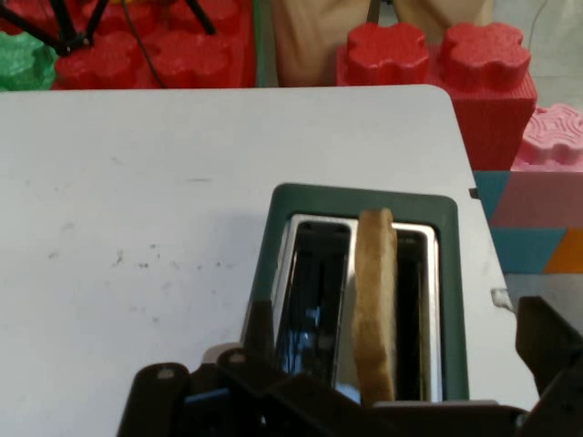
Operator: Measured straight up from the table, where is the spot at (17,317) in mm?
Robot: 0
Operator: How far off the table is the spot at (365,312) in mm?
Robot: 219
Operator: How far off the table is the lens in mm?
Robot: 447
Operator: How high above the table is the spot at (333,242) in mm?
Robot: 145
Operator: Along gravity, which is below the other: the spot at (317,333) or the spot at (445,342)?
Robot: spot at (317,333)
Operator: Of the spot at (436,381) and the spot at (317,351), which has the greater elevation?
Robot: spot at (436,381)
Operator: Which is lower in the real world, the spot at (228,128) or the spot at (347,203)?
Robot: spot at (228,128)
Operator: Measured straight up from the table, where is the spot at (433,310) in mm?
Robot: 162
